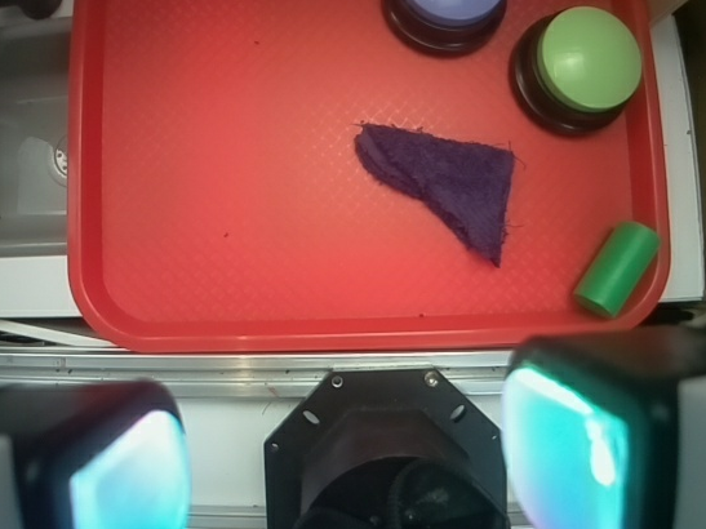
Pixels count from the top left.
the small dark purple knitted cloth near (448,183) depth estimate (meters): 0.280
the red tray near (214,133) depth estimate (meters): 0.290
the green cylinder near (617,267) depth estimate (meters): 0.276
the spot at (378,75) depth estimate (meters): 0.291
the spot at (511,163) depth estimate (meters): 0.283
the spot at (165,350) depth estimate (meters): 0.278
